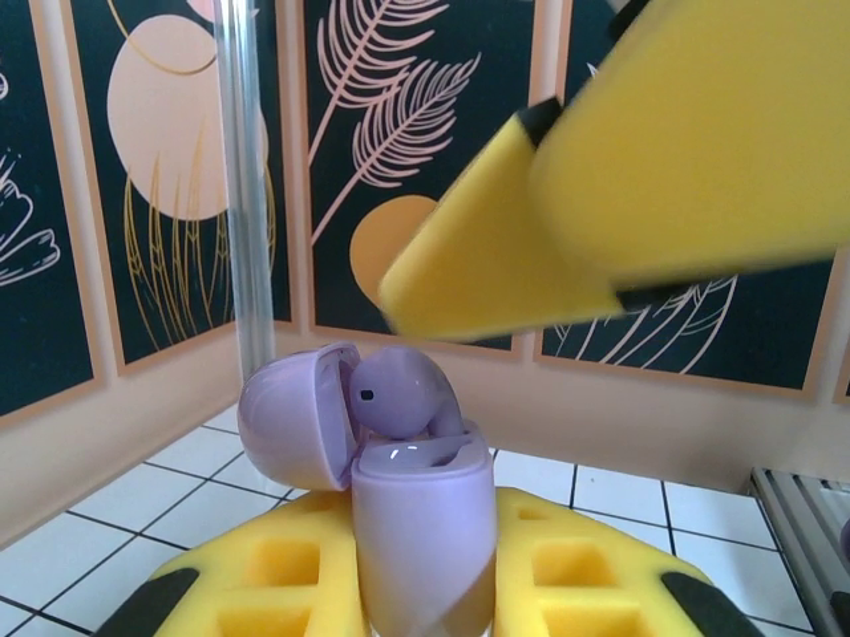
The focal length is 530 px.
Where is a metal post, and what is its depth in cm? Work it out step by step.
Location: (237, 39)
Edges: (227, 190), (263, 188)
Size in pixels = √((263 − 227)² + (190 − 188)²) = 36 px
True size ≈ 5.2 cm
Distance = focal length × true size ÷ size in pixels = 530 × 5.2 ÷ 36 = 76.6 cm
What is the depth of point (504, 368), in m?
0.739
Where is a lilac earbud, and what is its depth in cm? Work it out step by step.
Location: (403, 397)
Edges: (402, 347), (408, 437)
Size in pixels = √((408 − 402)² + (437 − 347)²) = 90 px
True size ≈ 1.4 cm
Distance = focal length × true size ÷ size in pixels = 530 × 1.4 ÷ 90 = 8.2 cm
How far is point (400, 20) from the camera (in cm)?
66.1
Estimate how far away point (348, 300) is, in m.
0.795
